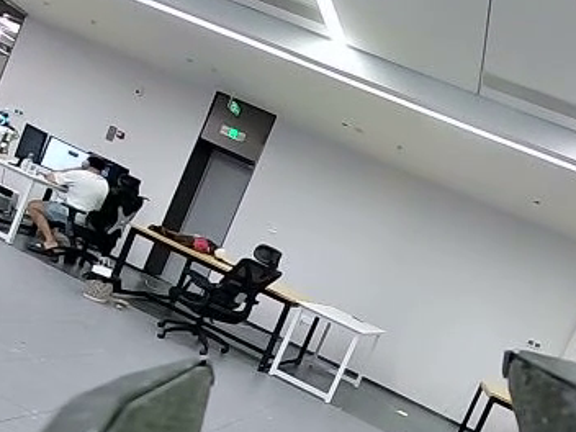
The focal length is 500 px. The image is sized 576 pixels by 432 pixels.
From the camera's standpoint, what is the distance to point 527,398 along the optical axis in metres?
0.079

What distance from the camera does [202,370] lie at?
0.093 metres

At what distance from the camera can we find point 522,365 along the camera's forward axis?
8.1 centimetres

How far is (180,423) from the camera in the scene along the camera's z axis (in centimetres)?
8.4

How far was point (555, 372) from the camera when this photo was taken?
0.072 m

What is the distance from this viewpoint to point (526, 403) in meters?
0.079
